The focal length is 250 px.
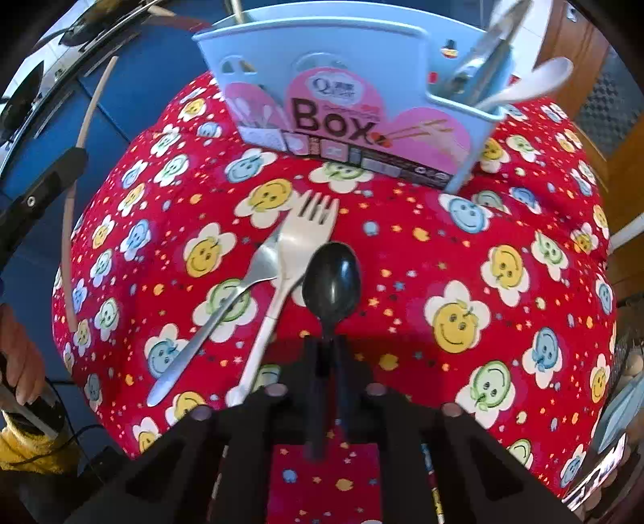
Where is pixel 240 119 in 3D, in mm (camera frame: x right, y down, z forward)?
(-63, -122, 151)

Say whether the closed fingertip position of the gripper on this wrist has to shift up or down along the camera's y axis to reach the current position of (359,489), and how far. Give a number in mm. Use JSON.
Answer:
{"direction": "down", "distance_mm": 76}

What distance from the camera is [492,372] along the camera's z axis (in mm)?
106

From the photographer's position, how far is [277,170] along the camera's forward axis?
0.535ft

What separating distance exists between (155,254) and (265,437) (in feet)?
0.543

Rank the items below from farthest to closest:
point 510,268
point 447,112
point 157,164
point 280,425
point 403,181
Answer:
point 157,164, point 403,181, point 510,268, point 447,112, point 280,425

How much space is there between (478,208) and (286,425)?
0.163 m

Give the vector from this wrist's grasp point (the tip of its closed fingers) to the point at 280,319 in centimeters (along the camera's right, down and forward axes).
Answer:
(-2.4, -1.5, 0.1)

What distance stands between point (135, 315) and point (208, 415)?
135mm

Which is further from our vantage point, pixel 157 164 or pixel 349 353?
pixel 157 164

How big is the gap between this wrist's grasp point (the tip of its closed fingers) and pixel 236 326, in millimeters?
52

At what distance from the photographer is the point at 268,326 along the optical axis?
123mm

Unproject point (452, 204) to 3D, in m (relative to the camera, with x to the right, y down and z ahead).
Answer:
(0.084, -0.049, 0.140)

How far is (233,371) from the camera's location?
12.4 cm

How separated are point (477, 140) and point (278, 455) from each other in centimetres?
20.4

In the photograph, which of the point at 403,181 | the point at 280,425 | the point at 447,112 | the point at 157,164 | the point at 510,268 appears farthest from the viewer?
the point at 157,164

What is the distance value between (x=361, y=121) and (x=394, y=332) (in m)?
0.119

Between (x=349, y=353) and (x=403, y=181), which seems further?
(x=403, y=181)

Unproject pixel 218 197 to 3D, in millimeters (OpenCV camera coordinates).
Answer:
(-76, -60, 161)

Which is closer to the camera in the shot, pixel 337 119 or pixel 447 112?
pixel 447 112

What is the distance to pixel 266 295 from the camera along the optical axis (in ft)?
0.449

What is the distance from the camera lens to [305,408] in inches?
2.84

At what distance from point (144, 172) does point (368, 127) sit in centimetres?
22.9

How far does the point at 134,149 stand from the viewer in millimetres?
207

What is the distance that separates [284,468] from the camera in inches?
4.15

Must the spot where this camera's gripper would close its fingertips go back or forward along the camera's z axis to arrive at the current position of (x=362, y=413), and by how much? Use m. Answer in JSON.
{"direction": "back", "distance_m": 0.058}

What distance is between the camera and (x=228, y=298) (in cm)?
13.8
